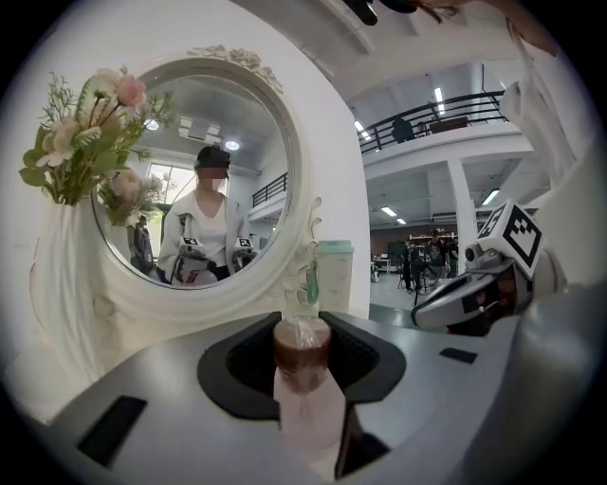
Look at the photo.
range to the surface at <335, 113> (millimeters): 614
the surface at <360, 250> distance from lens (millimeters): 675
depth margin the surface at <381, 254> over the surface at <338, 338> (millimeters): 5305
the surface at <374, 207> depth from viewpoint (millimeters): 4401
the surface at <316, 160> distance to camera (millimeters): 443
